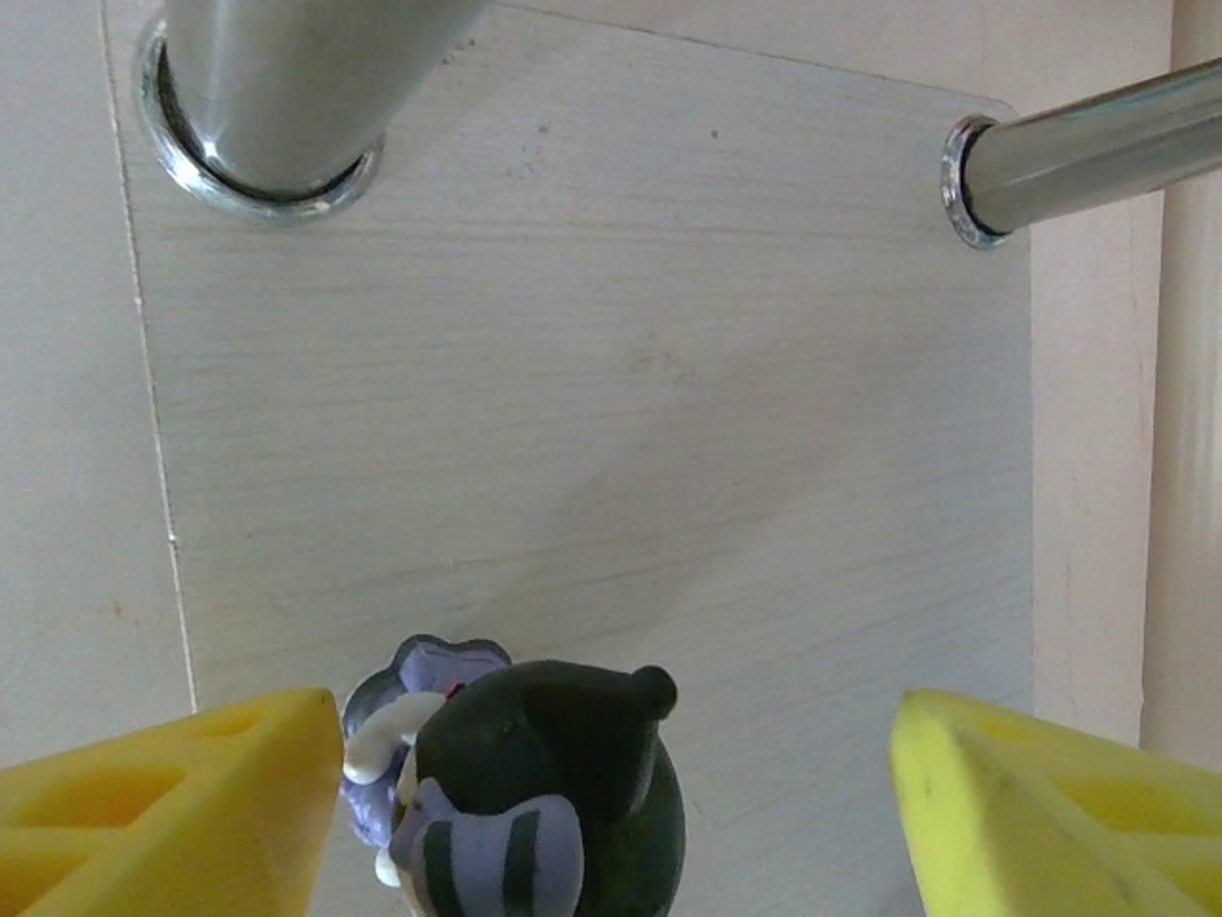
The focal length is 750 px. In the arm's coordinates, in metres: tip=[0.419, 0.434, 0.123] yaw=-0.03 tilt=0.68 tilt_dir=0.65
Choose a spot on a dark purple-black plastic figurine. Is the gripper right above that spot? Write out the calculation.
Dark purple-black plastic figurine: pixel (510, 791)
Where the gripper would land: (525, 665)
Gap right in the picture ≈ -0.020 m
Gap up in the picture ≈ 0.002 m
Picture right, in the arm's axes = (cos(yaw), sin(yaw)) = (cos(-0.03), sin(-0.03)) = (1.000, -0.030)
Picture up, in the arm's axes = (-sin(yaw), cos(yaw)) = (0.030, 1.000)
Move = gap right × picture right + gap up × picture up = -0.020 × (1.000, -0.030) + 0.002 × (0.030, 1.000) = (-0.020, 0.003) m
Target = tip + move = (0.419, 0.434) + (-0.020, 0.003) = (0.399, 0.437) m
Distance to move = √((-0.020)² + 0.003²) = 0.02022 m
Lined up (within 0.02 m)? 0.02022 ≥ 0.02, so no
